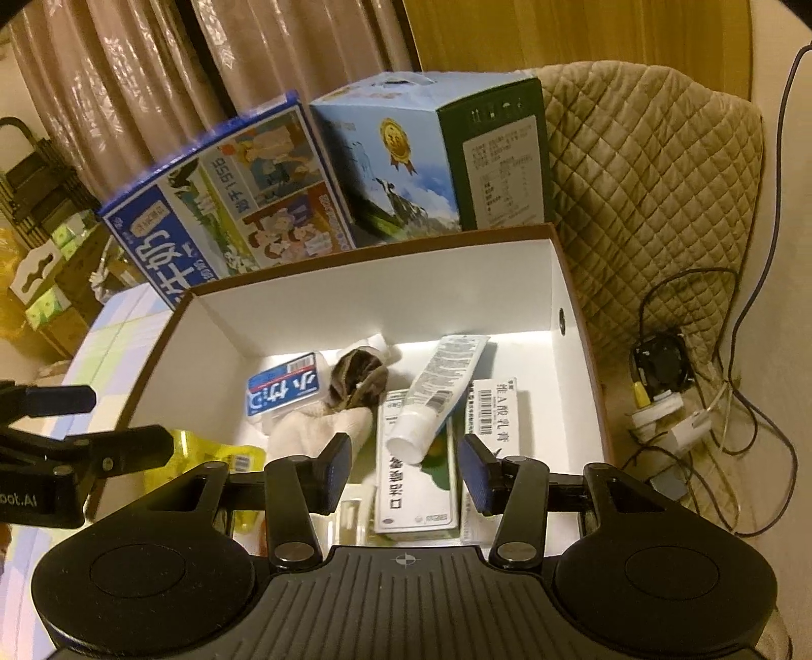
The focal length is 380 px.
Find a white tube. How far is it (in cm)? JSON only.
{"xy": [444, 379], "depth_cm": 29.5}
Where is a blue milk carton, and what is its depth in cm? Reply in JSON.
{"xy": [430, 154], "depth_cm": 28.2}
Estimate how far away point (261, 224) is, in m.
0.422
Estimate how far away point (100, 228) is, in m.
1.053
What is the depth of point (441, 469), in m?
0.255
